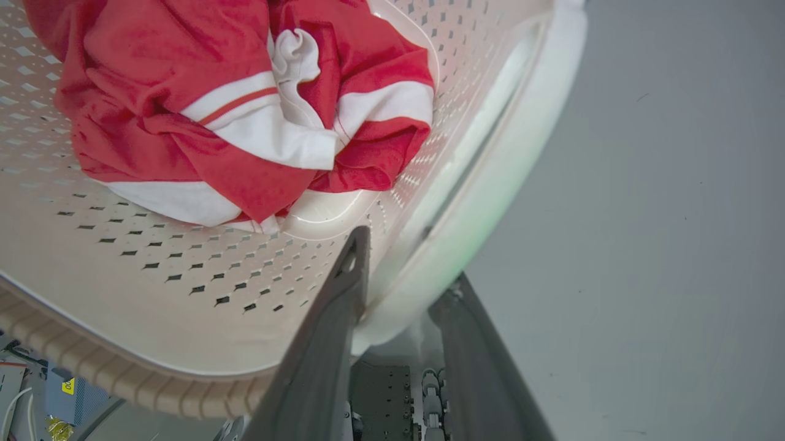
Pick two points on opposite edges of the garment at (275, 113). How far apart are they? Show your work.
Physical span ~ 24.4 cm
Endpoints: (64, 113), (431, 113)
Span in pixels = 431 - 64 = 367 px
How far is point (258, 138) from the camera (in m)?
0.19
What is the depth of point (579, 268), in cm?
26.7
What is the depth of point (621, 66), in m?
0.25
